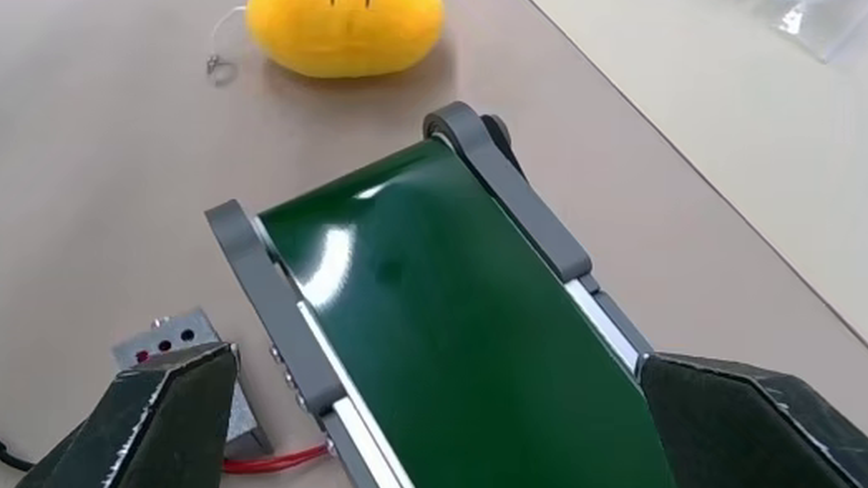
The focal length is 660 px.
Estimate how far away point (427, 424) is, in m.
0.210
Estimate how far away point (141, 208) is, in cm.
33.0
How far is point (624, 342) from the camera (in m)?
0.221
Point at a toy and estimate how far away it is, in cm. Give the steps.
Location: (341, 15)
Edges: (246, 16), (442, 16)
Size in the image = 442 - 246 = 196 px
Real size ≈ 10.3 cm
Distance from the camera = focal length · real size / size in the image = 660 · 10.3 / 196 = 34.7 cm
